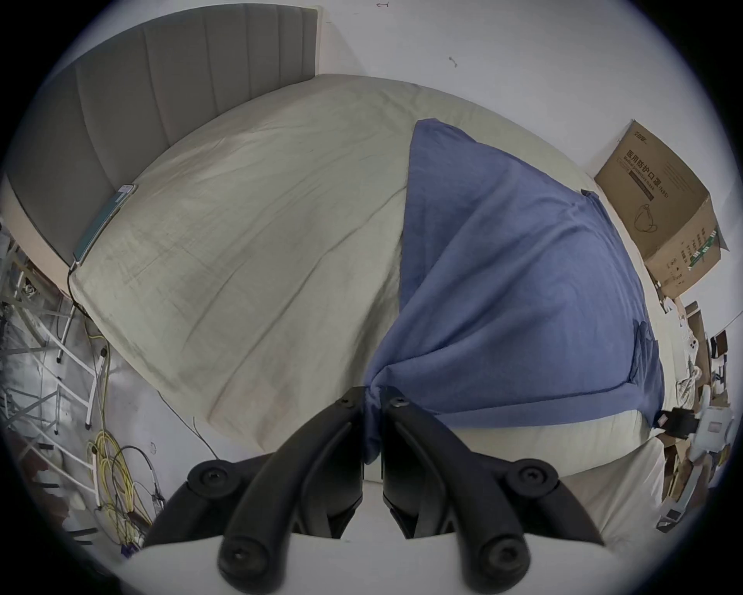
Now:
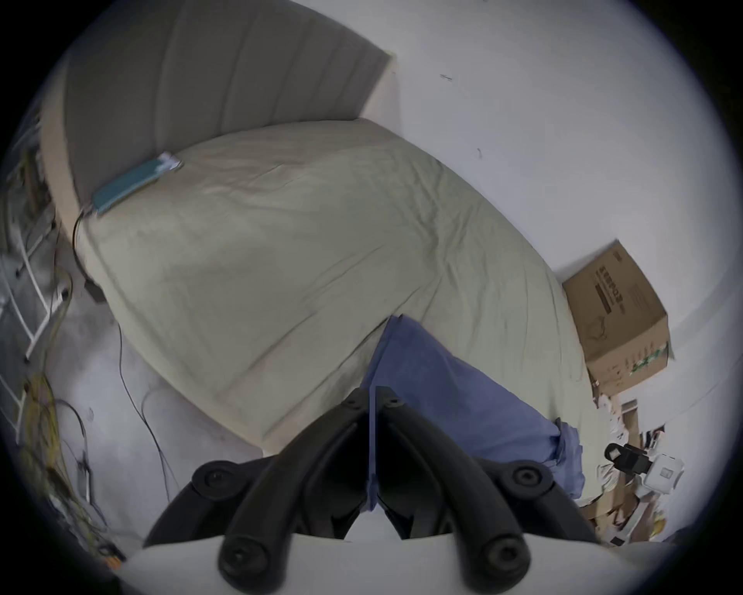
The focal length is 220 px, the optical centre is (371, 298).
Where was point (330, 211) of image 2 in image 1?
[277, 153]
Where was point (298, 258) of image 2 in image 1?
[238, 207]
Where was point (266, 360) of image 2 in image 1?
[202, 326]
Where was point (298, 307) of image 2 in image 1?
[236, 255]
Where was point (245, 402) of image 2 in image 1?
[186, 380]
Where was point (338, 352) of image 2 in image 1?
[286, 292]
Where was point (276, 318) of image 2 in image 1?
[212, 276]
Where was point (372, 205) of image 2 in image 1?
[329, 131]
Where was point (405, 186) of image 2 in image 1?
[372, 107]
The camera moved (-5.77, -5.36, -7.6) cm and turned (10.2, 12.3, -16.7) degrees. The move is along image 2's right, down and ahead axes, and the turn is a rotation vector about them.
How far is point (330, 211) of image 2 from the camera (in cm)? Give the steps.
Match in image 1: (277, 153)
Lens distortion: too large to triangulate
Estimated depth ≈ 31.6 cm
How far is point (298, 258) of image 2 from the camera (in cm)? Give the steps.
Match in image 1: (238, 207)
Lens distortion: too large to triangulate
Estimated depth ≈ 24.5 cm
